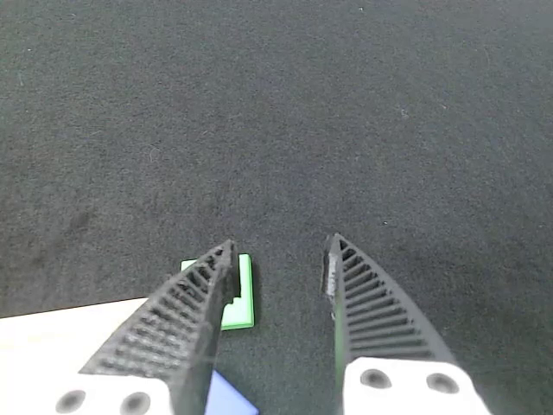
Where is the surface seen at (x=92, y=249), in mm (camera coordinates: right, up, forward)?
(-98, -26, 217)

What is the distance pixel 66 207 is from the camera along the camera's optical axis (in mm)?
231

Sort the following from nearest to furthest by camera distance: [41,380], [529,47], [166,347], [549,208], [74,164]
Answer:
1. [166,347]
2. [41,380]
3. [549,208]
4. [74,164]
5. [529,47]

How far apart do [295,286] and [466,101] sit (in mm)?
168

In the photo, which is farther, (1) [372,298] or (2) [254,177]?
(2) [254,177]

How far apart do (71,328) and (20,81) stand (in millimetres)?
195

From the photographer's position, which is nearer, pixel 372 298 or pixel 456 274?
pixel 372 298

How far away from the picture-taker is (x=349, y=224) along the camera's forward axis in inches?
8.56

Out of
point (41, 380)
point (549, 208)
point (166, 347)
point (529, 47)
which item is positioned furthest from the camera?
point (529, 47)

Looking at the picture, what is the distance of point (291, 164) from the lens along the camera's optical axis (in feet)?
0.784

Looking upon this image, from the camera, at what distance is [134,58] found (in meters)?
0.292

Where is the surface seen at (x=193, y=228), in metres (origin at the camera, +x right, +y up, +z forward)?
(-0.044, -0.015, 0.221)

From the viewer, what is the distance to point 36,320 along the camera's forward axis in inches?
7.75

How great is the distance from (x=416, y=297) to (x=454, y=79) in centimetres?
15.8

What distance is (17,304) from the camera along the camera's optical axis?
0.204 meters

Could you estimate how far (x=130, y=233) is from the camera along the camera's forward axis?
22.1cm

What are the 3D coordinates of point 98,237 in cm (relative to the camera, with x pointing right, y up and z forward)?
(-9.6, -2.0, 22.0)

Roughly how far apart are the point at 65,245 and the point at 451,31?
298 millimetres

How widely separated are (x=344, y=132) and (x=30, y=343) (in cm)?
20.7

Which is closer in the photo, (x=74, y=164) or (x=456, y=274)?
(x=456, y=274)

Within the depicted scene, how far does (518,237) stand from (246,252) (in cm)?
14.5

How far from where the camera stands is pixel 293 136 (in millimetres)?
250

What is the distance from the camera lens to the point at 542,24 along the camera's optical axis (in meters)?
0.291
